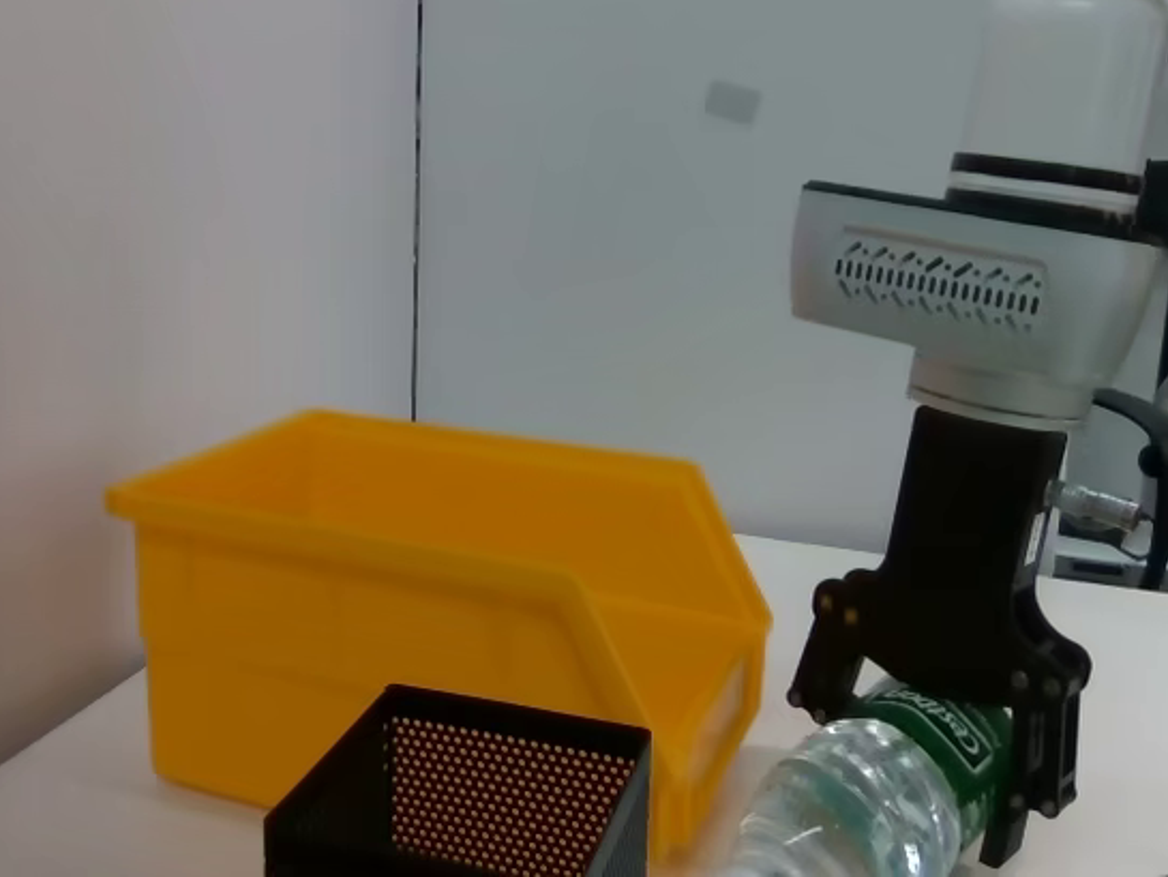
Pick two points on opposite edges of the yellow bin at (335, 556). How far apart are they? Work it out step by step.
Real size: about 23.6 cm
Edge pixels: (139, 591), (762, 666)
Size in the image = sqrt((762 - 139)^2 + (666 - 591)^2) = 627 px
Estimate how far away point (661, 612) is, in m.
0.528
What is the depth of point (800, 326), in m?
0.785
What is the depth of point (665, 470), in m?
0.523
